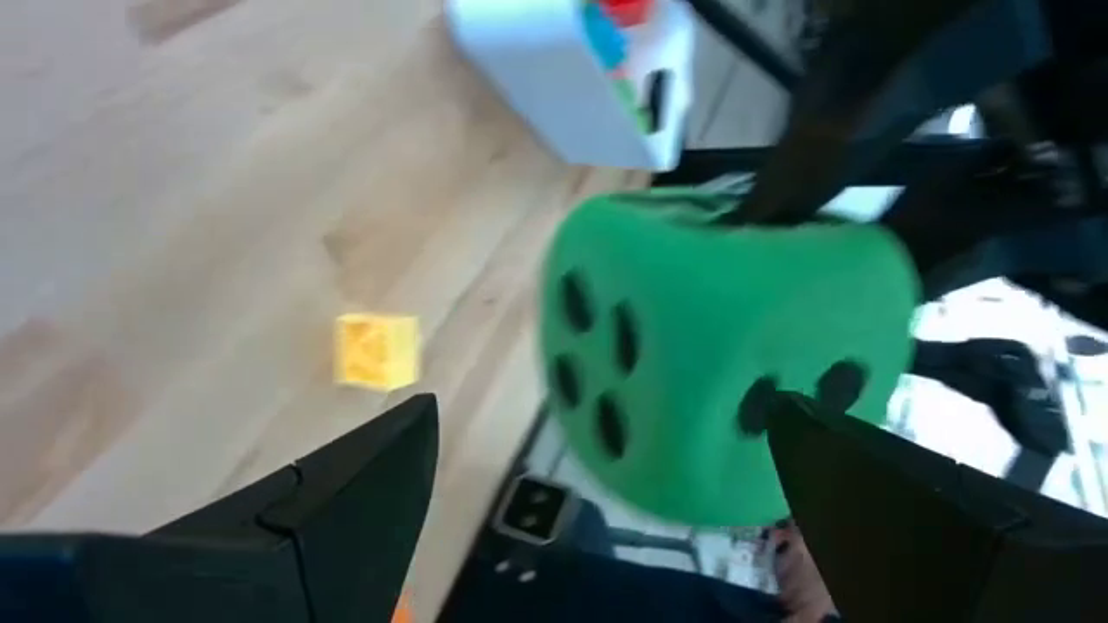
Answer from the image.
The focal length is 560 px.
Q: The yellow brick seen at 374,338 width?
A: 3.8 centimetres
Q: What is the depth value of the green dotted foam die seen at 702,314?
A: 11.8 centimetres
Q: How far apart, point to point, are the green dotted foam die seen at 702,314 and the yellow brick seen at 374,338?
A: 17.7 centimetres
